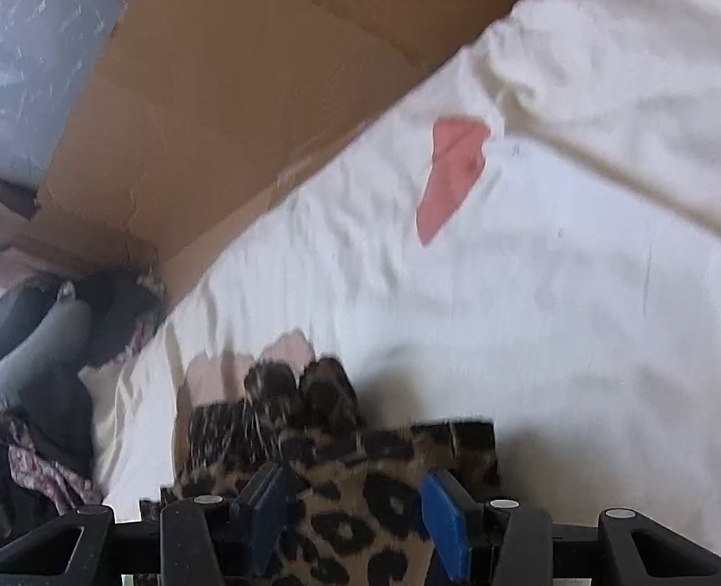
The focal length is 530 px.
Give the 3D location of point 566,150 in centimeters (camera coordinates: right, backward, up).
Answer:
(9.1, -22.1, 6.6)

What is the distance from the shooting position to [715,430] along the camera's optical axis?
0.435 feet

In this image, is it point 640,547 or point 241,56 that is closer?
point 640,547

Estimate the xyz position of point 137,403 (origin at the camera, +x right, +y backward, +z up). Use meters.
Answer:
(-0.255, -0.563, -0.120)

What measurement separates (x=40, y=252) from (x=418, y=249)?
68.3 centimetres

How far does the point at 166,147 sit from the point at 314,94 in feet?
0.62

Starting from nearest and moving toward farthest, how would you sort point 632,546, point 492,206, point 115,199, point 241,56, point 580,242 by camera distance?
point 632,546 → point 580,242 → point 492,206 → point 241,56 → point 115,199

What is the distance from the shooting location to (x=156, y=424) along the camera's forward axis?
497 millimetres

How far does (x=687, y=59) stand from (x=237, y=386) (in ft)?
1.17

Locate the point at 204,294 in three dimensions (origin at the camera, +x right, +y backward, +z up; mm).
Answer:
(-148, -494, 0)

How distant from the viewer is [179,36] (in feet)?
1.20

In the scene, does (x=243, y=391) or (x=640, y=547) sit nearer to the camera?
(x=640, y=547)

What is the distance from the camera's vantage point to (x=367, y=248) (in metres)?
0.33

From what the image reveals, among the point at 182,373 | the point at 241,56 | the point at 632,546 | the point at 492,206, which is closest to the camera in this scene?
the point at 632,546

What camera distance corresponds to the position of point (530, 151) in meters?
0.24

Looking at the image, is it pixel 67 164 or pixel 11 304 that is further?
pixel 11 304

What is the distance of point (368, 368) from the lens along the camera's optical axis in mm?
284

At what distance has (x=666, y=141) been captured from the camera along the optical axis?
0.589 ft

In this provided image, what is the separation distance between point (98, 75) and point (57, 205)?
0.942 feet

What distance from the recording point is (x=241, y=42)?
36.4 cm

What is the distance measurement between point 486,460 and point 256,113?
36.7 cm

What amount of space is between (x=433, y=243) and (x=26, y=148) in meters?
0.55

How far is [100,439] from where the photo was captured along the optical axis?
582mm
